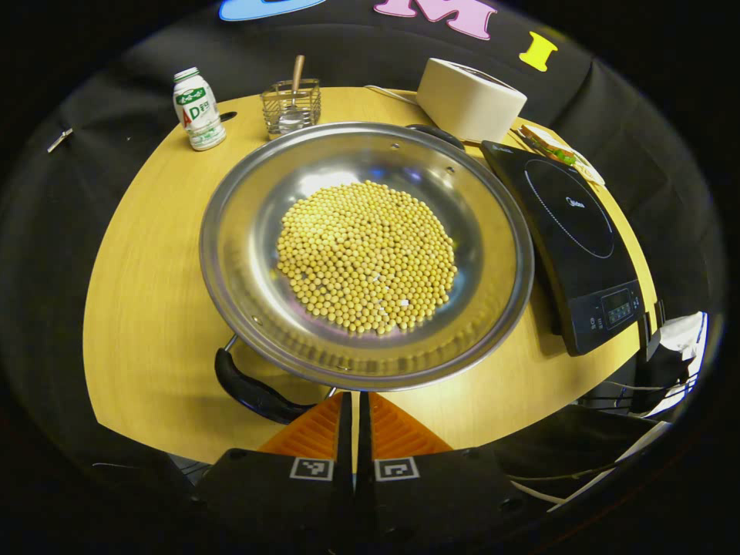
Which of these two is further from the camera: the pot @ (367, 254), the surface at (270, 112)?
surface at (270, 112)

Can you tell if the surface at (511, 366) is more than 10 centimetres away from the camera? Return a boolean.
True

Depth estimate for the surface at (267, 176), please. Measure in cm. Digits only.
20.1

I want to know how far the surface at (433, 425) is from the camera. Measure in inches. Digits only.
7.3

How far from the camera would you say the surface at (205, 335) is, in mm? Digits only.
194

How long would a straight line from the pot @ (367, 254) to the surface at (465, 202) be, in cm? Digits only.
11.8

